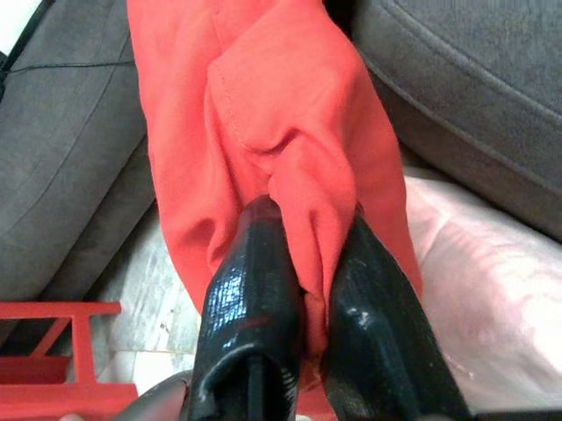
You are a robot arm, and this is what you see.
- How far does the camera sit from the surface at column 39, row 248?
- Relative to the camera, the surface at column 39, row 248 sits at a depth of 35.0 inches.
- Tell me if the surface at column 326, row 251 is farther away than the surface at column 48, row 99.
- no
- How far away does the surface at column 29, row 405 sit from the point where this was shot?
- The camera sees the surface at column 29, row 405 at a depth of 30.9 inches.
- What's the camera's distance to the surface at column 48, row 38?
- The camera's distance to the surface at column 48, row 38 comes out to 29.3 inches.
